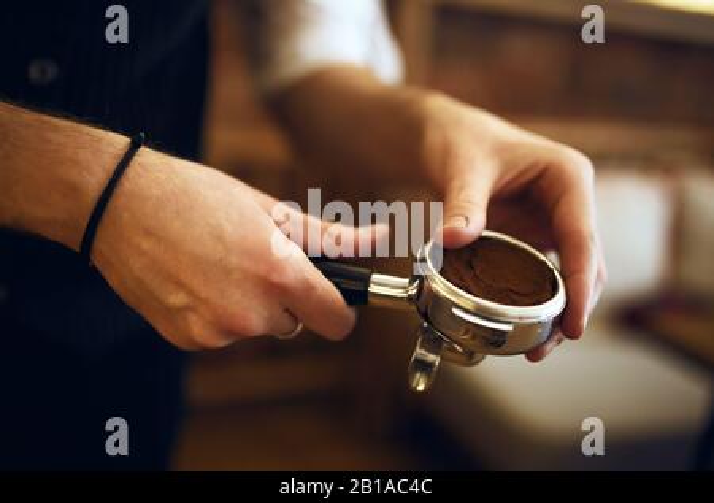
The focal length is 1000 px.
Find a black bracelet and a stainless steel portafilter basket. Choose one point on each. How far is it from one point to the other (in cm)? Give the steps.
Black bracelet: pixel (107, 197), depth ≈ 45.8 cm
Stainless steel portafilter basket: pixel (451, 310), depth ≈ 45.6 cm
Difference across the image ≈ 16.5 cm
Depth difference = 45.8 - 45.6 = 0.2 cm
Total distance = √(difference across the image² + depth difference²) = √(16.5² + 0.2²) = 16.5 cm
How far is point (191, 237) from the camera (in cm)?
46.5
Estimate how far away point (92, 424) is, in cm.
64.2
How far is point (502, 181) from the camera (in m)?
0.557
